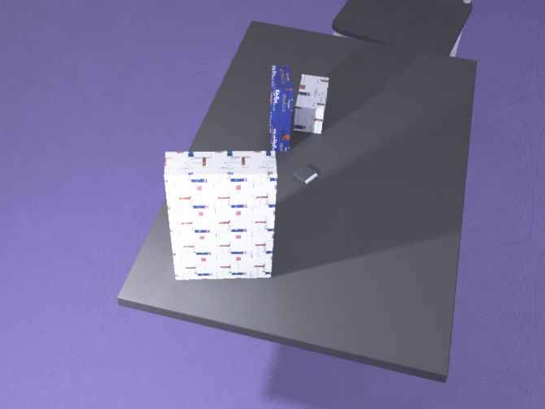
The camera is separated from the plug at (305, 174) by 5.2 feet.
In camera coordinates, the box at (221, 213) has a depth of 4.1 feet.
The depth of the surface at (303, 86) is 5.5 feet.
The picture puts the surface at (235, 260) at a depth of 4.4 feet.
